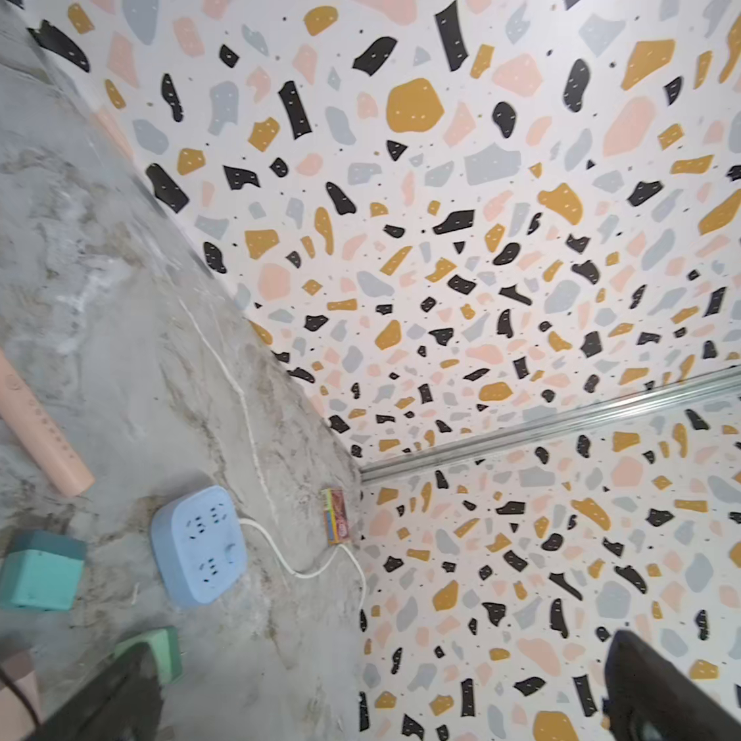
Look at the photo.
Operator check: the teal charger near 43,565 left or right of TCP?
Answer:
Left
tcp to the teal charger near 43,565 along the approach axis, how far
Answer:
About 16 cm
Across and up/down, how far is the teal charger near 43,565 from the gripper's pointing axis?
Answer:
Left by 22 cm, down by 13 cm
